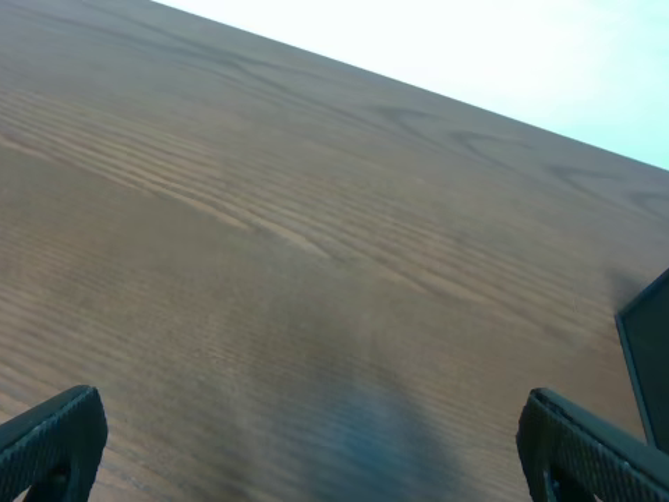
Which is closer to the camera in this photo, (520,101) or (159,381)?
(159,381)

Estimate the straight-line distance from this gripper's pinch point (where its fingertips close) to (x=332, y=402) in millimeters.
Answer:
155

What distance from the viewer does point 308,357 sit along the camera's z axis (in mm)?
258

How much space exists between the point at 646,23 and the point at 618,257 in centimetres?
28.7

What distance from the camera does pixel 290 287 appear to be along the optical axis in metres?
0.291

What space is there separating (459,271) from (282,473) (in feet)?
0.659

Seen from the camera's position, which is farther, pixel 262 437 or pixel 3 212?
pixel 3 212

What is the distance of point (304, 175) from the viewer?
15.06 inches

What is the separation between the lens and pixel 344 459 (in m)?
0.223

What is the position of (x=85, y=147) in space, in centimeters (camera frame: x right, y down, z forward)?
(-19.2, -8.0, 33.7)

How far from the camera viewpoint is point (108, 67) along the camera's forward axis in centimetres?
42.9

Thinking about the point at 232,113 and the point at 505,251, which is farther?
the point at 232,113

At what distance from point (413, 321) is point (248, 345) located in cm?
11.0

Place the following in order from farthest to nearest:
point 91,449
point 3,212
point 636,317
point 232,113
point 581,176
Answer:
1. point 581,176
2. point 232,113
3. point 636,317
4. point 3,212
5. point 91,449

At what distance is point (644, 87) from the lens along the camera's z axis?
0.549 m

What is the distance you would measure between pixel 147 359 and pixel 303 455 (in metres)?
0.094

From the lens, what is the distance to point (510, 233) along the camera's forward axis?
1.307ft

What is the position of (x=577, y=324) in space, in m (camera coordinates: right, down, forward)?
(0.177, 0.054, 0.339)

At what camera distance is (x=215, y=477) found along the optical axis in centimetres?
20.1

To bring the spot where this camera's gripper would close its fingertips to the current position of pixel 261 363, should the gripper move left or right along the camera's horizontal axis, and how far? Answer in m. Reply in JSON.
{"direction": "left", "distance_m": 0.034}

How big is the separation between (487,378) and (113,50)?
46.3cm

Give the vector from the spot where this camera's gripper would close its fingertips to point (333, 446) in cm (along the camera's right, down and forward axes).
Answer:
(0.6, 6.4, 13.1)

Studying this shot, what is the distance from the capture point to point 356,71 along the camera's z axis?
1.846 feet

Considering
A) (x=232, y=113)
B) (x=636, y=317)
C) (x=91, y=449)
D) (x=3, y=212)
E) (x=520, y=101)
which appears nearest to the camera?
(x=91, y=449)

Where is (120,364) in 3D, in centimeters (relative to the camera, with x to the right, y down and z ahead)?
(-11.0, 5.8, 22.6)

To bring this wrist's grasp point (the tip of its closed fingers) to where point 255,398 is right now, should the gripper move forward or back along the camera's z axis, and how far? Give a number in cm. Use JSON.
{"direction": "forward", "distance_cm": 13.8}

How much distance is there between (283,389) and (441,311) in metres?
0.127
